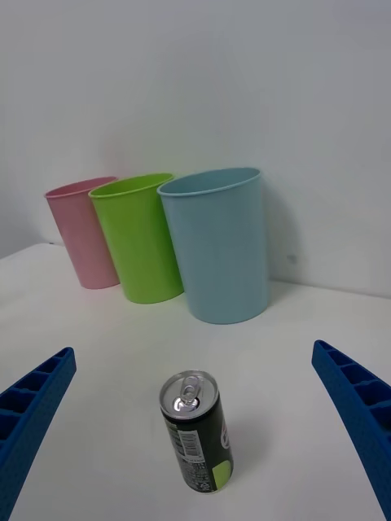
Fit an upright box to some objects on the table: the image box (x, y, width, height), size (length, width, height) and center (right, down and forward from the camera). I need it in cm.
black beverage can: [160, 370, 73, 123]; [5.0, 4.9, 10.1]; [0.3, 16.1, 29.3] cm

